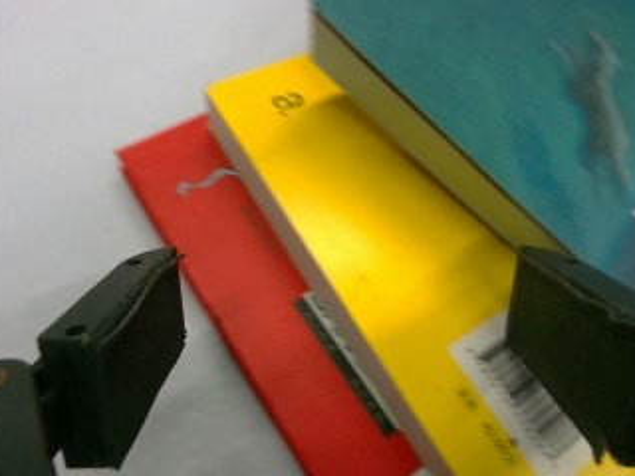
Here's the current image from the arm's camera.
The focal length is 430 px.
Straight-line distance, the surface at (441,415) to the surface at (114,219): 11.1cm.
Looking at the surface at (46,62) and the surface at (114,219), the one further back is the surface at (46,62).
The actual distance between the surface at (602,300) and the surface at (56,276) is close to 13.6cm.
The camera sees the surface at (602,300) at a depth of 6.6cm.
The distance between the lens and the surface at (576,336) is 7.0cm.
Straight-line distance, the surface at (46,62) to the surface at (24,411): 15.6cm.
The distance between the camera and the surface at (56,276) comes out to 12.7cm.
